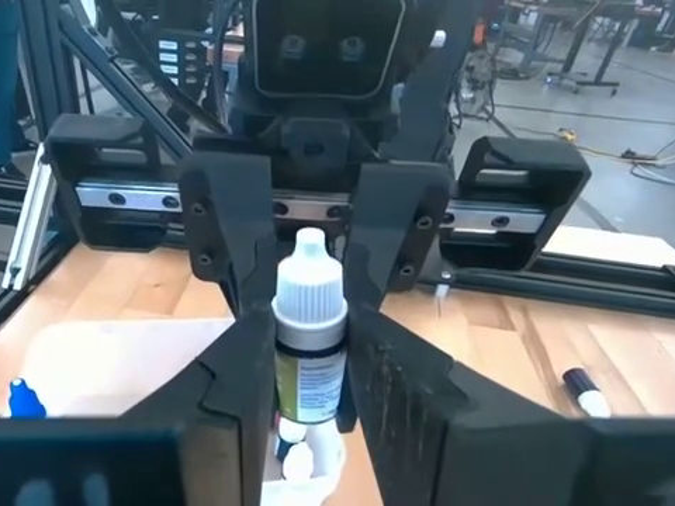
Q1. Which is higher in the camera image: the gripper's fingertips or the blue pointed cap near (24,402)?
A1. The gripper's fingertips

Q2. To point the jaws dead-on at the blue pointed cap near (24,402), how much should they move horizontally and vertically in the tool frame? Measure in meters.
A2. Left: 0.12 meters, down: 0.08 meters

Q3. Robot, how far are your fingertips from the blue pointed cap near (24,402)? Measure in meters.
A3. Roughly 0.16 meters

